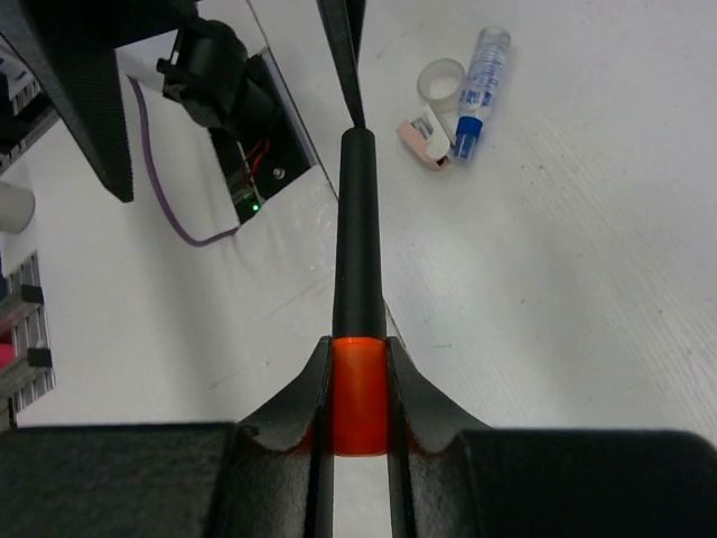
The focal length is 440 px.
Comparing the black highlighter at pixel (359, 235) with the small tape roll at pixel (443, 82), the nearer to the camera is the black highlighter.
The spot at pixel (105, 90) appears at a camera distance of 16.2 centimeters.
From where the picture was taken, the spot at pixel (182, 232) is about 57.3 centimeters away.
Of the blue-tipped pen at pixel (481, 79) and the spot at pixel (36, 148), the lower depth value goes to the blue-tipped pen at pixel (481, 79).
